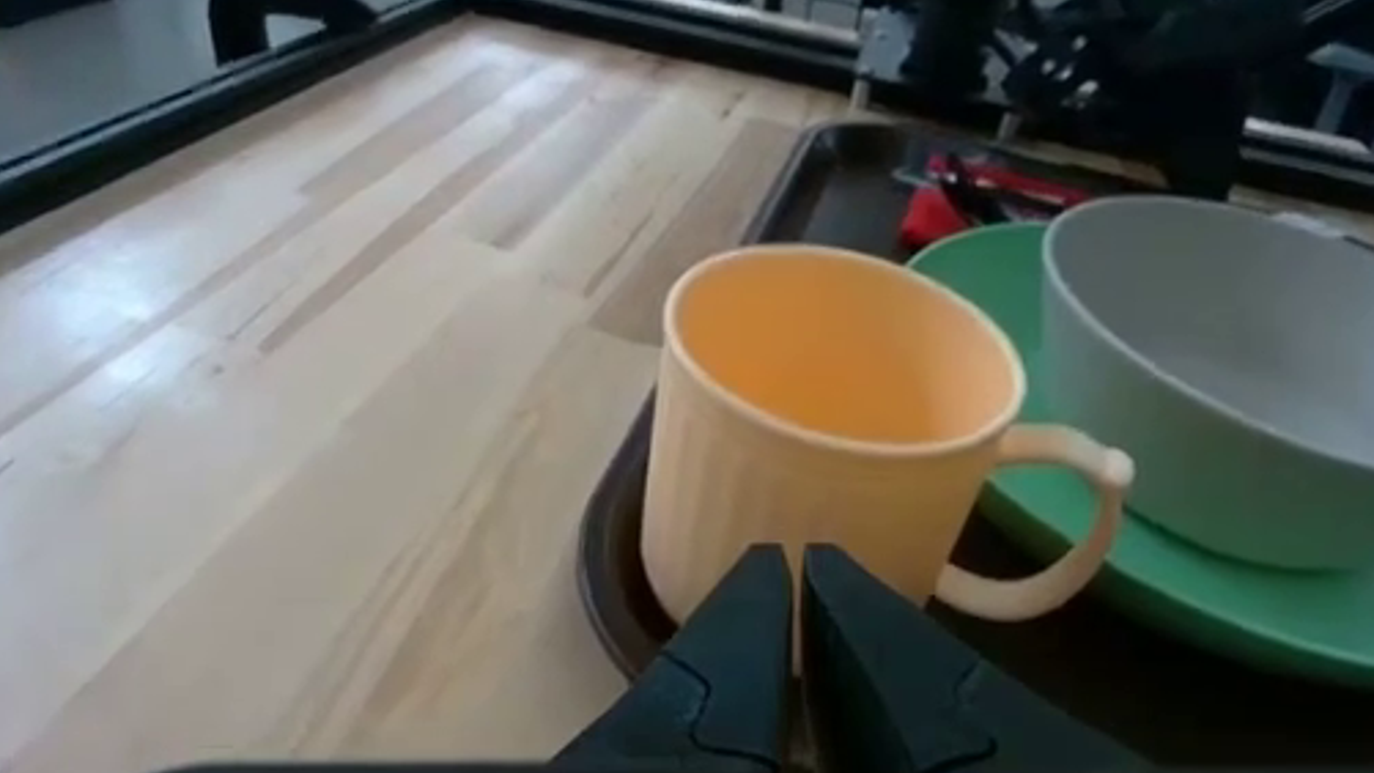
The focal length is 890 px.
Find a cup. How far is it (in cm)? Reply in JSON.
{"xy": [840, 390], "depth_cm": 25.7}
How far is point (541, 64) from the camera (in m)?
0.615
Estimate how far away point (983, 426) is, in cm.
21.9
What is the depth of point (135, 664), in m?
0.221
